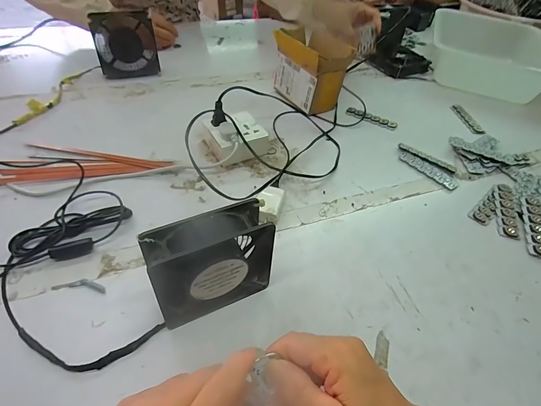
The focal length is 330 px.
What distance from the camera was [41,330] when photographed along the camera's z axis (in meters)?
0.338

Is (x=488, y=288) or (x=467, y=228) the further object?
(x=467, y=228)

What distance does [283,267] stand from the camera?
411 mm

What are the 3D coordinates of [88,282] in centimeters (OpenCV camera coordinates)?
(-20.8, 9.1, 37.8)

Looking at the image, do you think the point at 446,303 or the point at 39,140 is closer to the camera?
the point at 446,303

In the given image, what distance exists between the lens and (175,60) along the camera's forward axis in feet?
2.587

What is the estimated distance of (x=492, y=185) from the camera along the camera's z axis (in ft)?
1.785

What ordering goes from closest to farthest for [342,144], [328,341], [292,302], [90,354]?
[328,341] → [90,354] → [292,302] → [342,144]

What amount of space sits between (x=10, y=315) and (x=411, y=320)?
43.5cm

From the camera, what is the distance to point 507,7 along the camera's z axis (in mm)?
939

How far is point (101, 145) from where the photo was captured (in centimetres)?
56.8

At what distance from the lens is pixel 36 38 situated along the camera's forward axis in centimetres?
89.8

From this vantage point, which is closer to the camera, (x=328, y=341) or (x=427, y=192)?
(x=328, y=341)

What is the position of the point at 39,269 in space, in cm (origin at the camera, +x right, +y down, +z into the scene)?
(-27.0, 7.8, 38.7)

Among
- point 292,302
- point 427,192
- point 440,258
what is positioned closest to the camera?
point 292,302

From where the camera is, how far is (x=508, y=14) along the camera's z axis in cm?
94.4

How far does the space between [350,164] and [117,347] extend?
434 millimetres

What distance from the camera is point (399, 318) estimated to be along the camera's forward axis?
372 mm

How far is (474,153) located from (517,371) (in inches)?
15.18

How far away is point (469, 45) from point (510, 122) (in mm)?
342

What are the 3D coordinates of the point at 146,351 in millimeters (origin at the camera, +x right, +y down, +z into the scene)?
(-125, 150, 331)

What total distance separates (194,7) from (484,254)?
1.003 meters

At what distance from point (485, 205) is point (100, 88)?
74.9 centimetres
